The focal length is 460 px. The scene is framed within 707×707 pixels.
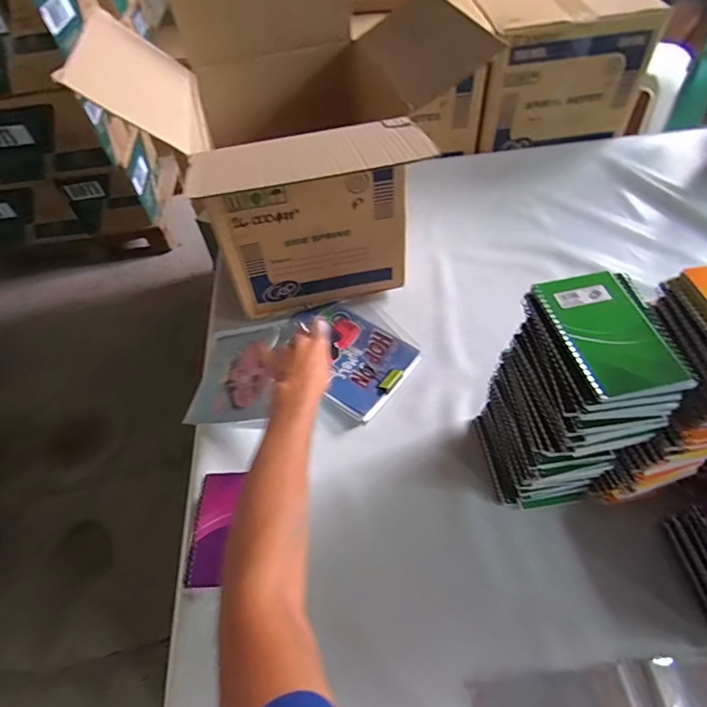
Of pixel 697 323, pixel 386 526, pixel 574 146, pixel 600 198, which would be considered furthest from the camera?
pixel 574 146

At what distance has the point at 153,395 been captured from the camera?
5.590ft

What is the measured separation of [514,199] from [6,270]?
244.6 centimetres

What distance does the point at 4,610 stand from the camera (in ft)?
4.455

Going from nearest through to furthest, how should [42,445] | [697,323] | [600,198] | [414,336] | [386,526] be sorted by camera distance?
[697,323] < [386,526] < [414,336] < [600,198] < [42,445]

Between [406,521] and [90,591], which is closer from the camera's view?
[406,521]

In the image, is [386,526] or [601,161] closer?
[386,526]

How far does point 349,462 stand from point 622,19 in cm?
105.8

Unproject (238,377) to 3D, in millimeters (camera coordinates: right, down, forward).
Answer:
(-172, 35, 692)

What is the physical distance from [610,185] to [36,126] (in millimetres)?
1977

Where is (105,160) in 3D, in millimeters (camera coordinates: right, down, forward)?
(-1019, -793, 1904)

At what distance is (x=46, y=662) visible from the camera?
131.6 centimetres

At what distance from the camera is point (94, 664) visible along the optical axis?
130.3 cm

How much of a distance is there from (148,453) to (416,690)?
1.397m

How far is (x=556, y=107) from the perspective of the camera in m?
1.058

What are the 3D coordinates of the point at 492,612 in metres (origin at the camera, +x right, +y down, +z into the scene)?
(0.163, 0.304, 0.545)

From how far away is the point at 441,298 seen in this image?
837 millimetres

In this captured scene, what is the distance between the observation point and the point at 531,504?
591 millimetres

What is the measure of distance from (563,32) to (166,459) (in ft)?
5.402

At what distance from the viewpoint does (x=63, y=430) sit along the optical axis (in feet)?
5.441

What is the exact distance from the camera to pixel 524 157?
106.9 centimetres

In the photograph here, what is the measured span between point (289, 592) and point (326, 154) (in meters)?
0.432

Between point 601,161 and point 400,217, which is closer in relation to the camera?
point 400,217
